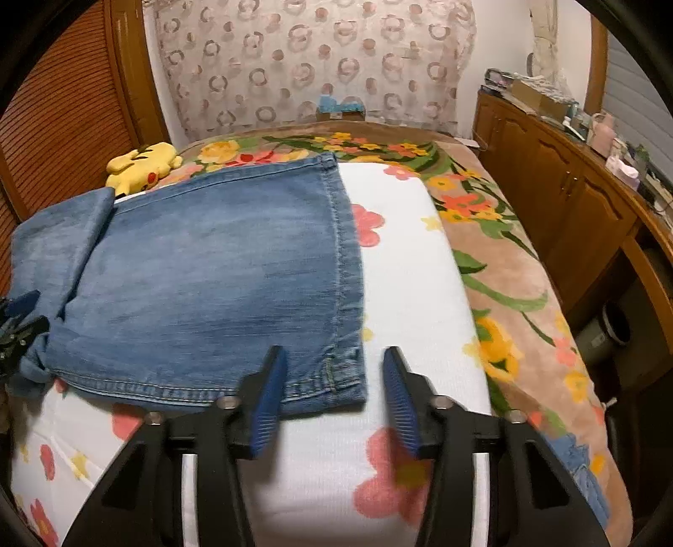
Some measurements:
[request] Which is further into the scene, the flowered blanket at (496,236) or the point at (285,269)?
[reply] flowered blanket at (496,236)
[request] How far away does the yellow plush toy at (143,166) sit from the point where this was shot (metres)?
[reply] 0.713
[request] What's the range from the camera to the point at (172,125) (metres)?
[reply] 1.494
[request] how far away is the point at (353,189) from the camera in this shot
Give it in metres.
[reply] 0.220
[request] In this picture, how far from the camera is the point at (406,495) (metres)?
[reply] 0.085
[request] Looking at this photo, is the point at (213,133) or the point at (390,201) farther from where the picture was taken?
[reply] point at (213,133)
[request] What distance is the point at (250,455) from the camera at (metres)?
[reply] 0.063
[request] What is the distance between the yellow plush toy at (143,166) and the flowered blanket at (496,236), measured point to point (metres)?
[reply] 1.187
